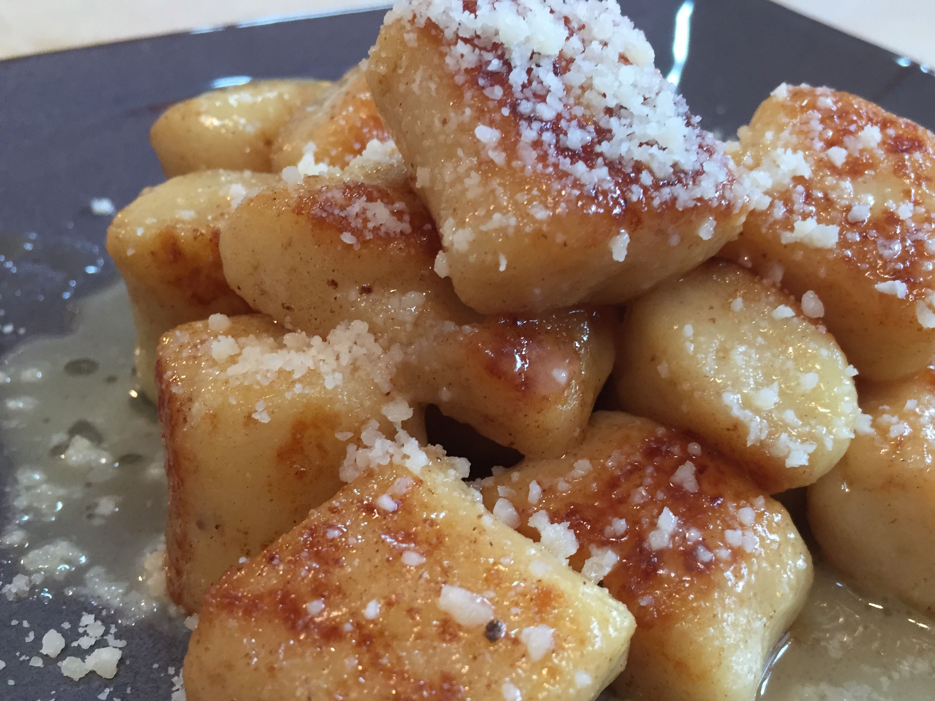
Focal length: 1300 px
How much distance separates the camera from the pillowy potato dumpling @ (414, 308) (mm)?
About 97 mm from the camera.
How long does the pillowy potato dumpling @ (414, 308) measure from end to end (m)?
Roughly 0.030 m at its longest.
